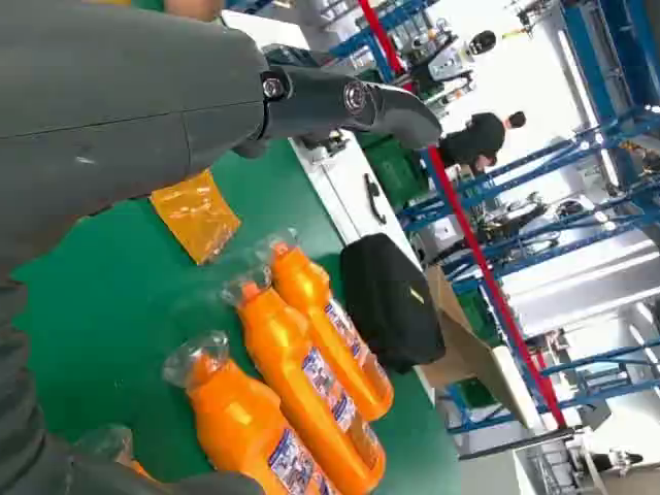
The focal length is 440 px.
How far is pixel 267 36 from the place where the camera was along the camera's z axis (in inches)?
37.97

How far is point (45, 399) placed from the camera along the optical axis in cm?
29.7

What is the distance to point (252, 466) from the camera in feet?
1.189

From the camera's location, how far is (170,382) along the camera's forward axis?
37.2 centimetres
